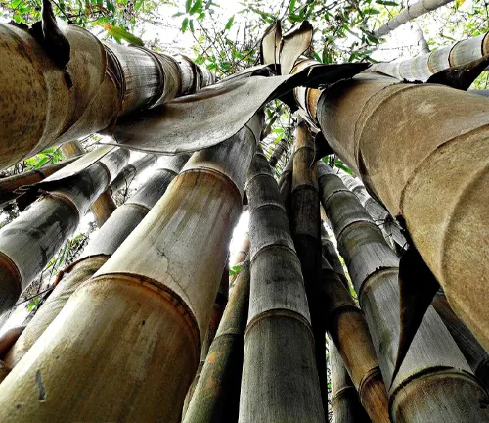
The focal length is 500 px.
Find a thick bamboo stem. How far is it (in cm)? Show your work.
Position in the image: (309, 241)
Opposite edges: (299, 123), (325, 413)
Size in pixels = sqrt((325 - 299)^2 + (413 - 123)^2) = 291 px
Actual size ≈ 150.0 cm
Depth = focal length * actual size / size in pixels = 500 * 150.0 / 291 = 257.7 cm
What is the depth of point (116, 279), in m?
1.252
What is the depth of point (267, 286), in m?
1.887
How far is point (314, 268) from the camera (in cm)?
230.2
